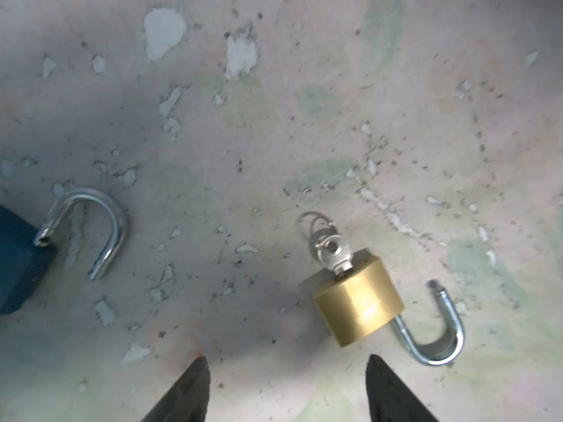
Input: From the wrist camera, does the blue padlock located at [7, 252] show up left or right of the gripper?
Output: left
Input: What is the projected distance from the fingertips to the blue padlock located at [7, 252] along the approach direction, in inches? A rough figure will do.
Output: 1 in
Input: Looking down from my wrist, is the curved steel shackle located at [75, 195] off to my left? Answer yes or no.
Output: yes
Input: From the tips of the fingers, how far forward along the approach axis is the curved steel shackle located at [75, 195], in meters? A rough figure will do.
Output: 0.04 m
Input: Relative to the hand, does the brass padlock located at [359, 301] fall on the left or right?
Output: right
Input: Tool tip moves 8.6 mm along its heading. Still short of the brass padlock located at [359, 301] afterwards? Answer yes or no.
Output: yes
